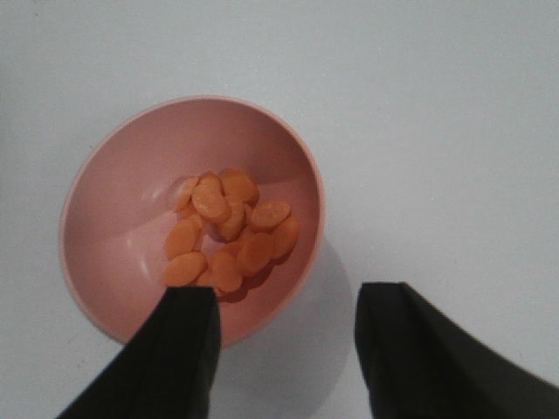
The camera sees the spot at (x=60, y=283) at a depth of 27.1 cm.
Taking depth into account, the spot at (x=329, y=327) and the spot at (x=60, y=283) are 16.8 cm apart.
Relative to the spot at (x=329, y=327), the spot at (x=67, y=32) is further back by 10.4 cm.
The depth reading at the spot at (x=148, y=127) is 24.6 cm.
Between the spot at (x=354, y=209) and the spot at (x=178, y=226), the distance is 10.8 cm.
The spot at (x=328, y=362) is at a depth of 23.7 cm.
